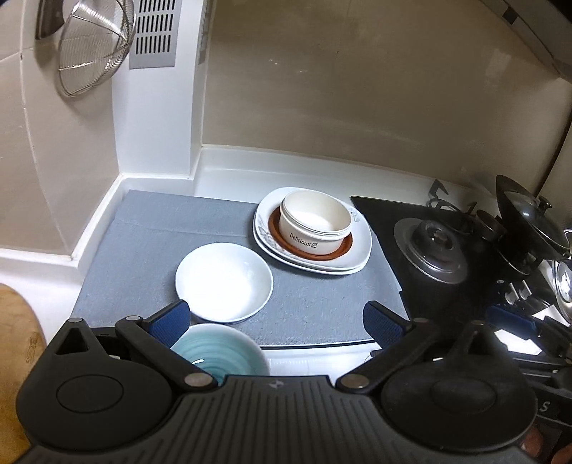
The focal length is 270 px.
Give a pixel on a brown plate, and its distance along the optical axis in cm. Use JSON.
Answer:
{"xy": [277, 234], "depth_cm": 43.0}

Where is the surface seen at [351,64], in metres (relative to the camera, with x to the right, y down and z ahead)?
(0.156, -0.382, 0.471)

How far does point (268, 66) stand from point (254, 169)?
0.803 ft

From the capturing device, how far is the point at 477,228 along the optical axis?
0.60 meters

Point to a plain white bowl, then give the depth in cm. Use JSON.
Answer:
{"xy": [223, 280], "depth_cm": 34.0}

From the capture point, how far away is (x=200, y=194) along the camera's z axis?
513 millimetres

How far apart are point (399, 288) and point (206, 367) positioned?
12.77 inches

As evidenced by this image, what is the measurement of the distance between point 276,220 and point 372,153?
1.187ft

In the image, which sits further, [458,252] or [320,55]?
[458,252]

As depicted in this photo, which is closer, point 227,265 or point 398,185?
point 227,265

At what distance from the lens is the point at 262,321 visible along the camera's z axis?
13.27 inches

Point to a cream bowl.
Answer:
[315, 223]

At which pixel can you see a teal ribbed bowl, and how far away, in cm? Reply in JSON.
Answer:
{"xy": [218, 357], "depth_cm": 26.4}

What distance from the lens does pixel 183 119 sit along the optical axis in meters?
0.39

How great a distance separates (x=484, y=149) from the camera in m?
0.64

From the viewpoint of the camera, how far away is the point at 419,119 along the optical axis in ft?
1.88

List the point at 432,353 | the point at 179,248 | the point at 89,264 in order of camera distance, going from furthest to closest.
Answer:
the point at 179,248, the point at 89,264, the point at 432,353

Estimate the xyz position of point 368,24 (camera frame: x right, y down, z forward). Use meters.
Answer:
(0.190, -0.460, 0.402)

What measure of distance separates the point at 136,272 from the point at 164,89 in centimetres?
28.7

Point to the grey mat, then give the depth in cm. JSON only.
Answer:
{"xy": [157, 228], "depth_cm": 40.6}

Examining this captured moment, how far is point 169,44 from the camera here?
0.968 ft

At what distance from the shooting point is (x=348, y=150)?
0.62 meters
